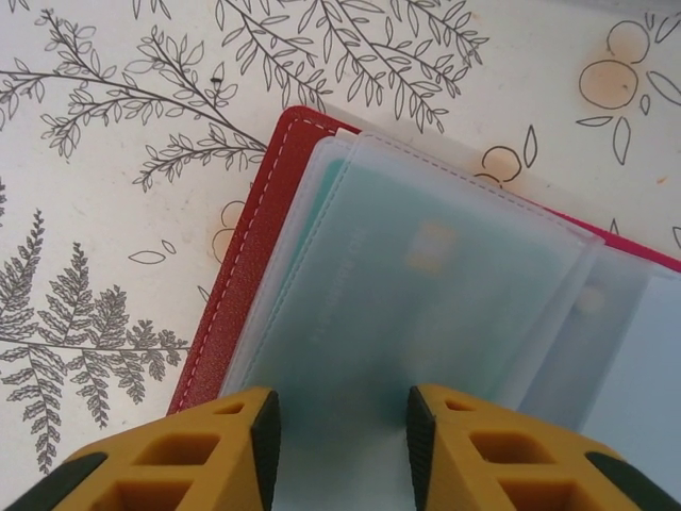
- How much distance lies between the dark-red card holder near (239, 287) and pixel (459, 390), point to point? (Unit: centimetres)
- 5.6 cm
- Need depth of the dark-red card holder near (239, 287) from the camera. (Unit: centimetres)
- 10.1 cm
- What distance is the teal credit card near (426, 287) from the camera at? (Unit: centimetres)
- 9.1 cm
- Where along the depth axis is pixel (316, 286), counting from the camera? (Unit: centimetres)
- 9.3 cm
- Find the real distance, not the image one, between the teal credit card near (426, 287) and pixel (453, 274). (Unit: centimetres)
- 0.7 cm
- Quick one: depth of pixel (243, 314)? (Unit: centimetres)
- 10.0 cm
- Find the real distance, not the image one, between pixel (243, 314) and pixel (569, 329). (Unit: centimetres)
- 7.4 cm
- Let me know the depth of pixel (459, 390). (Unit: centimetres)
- 9.4 cm
